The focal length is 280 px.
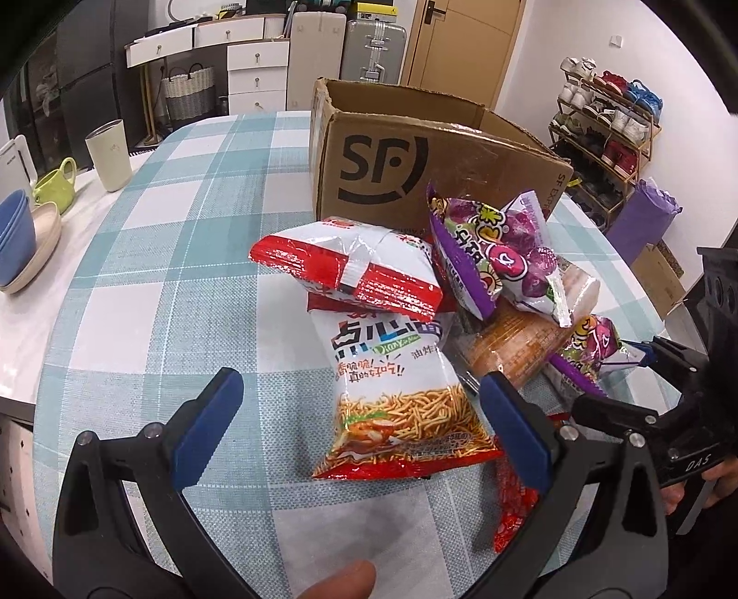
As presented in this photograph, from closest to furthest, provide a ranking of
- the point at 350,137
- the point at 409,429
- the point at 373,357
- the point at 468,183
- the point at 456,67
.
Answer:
1. the point at 409,429
2. the point at 373,357
3. the point at 350,137
4. the point at 468,183
5. the point at 456,67

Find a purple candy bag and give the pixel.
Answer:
(489, 258)

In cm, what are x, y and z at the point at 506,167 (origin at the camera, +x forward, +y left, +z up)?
(18.6, -11.3, 9.5)

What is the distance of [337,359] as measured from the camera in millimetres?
138

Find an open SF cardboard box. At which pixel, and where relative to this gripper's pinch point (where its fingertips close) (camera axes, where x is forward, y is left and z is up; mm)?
(438, 161), offset (49, -55, 124)

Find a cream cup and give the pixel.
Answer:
[109, 155]

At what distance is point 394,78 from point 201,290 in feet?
6.396

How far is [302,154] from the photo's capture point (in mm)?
361

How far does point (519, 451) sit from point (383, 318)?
0.094 m

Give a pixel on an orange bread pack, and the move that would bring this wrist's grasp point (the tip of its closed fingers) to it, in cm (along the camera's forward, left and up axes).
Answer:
(512, 350), offset (0.5, -8.2, 0.2)

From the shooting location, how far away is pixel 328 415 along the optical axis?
15.3 cm

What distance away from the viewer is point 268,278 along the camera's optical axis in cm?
21.2

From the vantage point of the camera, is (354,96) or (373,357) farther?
(354,96)

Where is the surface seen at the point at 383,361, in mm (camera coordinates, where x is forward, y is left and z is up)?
(133, -11, -34)

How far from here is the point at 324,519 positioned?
11.3 centimetres

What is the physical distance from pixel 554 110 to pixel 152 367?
9.468ft

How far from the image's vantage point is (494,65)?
194.7 centimetres

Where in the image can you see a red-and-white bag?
(351, 272)

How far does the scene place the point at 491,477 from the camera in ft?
0.445

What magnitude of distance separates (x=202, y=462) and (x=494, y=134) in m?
0.396

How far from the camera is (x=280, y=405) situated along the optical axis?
0.152m

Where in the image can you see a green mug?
(56, 184)

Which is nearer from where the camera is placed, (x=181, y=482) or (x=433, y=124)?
(x=181, y=482)
